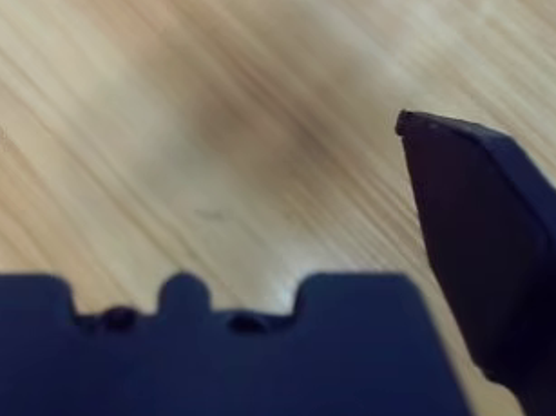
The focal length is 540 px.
camera proximity the spot at pixel x=44, y=241 vs the spot at pixel x=451, y=196:
The spot at pixel x=451, y=196.
camera depth of the spot at pixel x=337, y=73:
24.8 centimetres.
depth of the spot at pixel x=299, y=170:
24.6 centimetres.
Distance (the spot at pixel x=299, y=170, the spot at pixel x=84, y=89):
10.8 centimetres.
distance from the spot at pixel x=44, y=241 to the spot at pixel x=372, y=42:
17.6 centimetres.
depth to the spot at pixel x=372, y=42:
24.9 centimetres.
the spot at pixel x=84, y=89 distance to camera:
24.1 centimetres.
